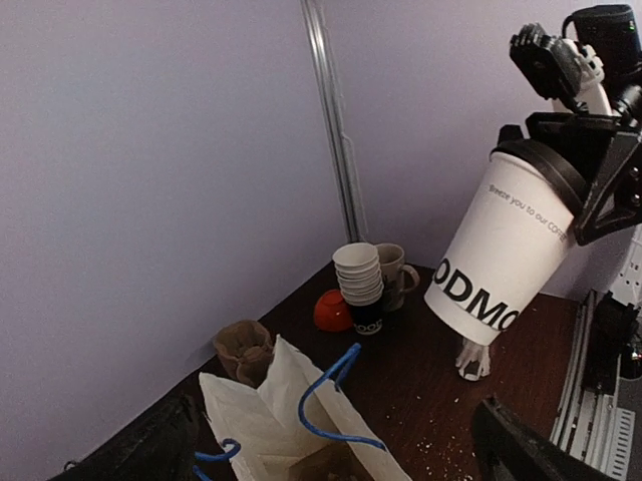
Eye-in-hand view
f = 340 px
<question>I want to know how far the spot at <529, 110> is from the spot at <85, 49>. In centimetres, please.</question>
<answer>approx. 87.7cm</answer>
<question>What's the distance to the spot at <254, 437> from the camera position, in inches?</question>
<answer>approx. 12.1in</answer>
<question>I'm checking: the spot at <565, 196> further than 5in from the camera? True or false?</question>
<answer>true</answer>
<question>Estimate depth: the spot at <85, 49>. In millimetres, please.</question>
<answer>approx. 418mm</answer>
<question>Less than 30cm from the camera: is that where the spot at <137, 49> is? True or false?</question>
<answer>false</answer>
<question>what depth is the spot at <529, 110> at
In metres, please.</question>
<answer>approx. 0.588m</answer>
